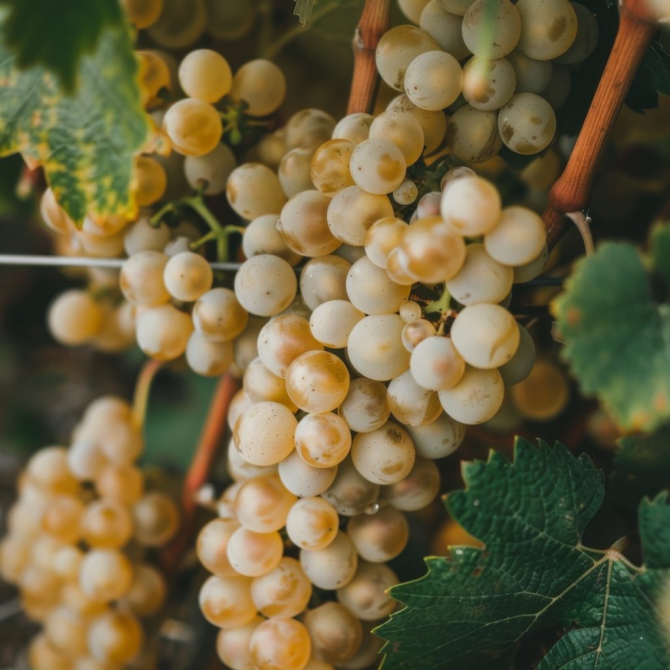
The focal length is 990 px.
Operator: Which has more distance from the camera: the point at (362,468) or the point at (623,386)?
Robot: point at (362,468)
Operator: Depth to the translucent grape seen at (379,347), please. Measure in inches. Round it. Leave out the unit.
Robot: 9
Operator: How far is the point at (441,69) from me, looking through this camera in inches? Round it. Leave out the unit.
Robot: 9
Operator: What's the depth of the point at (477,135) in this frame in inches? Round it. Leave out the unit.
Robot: 9
